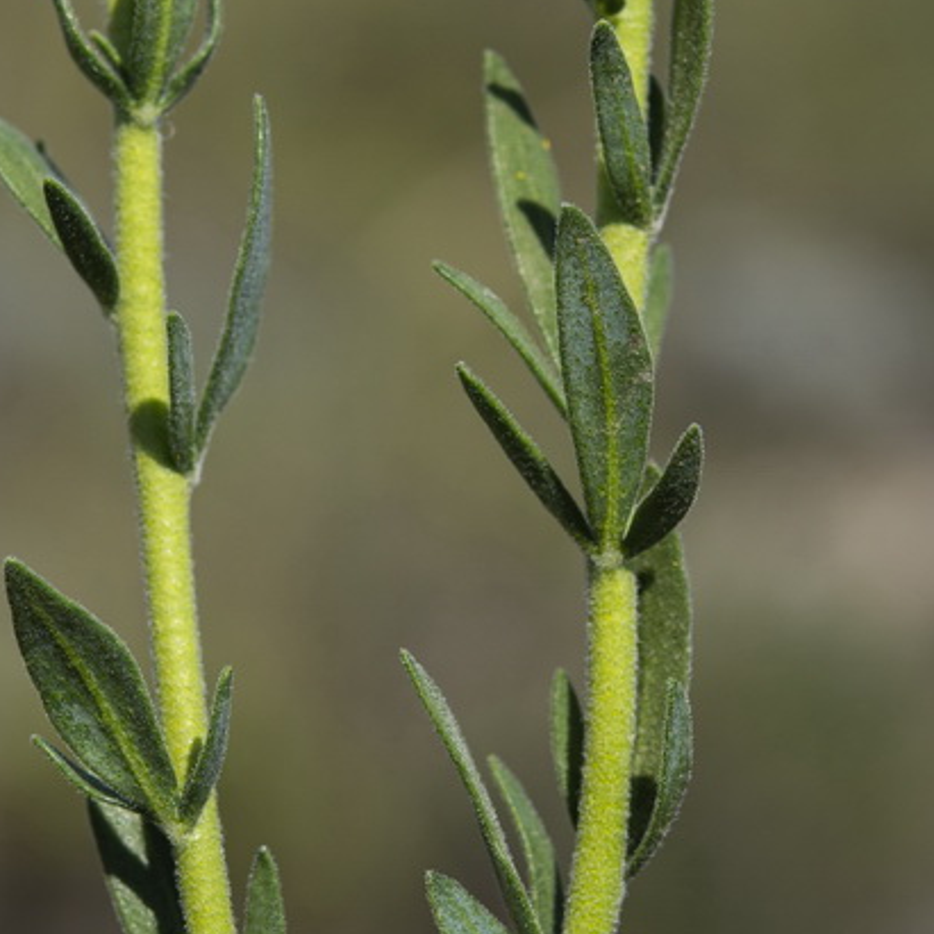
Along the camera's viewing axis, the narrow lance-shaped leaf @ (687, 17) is 12.4 cm out.
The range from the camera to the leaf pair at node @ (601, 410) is 12.1 cm.
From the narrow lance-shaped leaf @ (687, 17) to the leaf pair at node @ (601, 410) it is 1.8 cm.
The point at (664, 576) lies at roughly 12.9 cm from the camera.
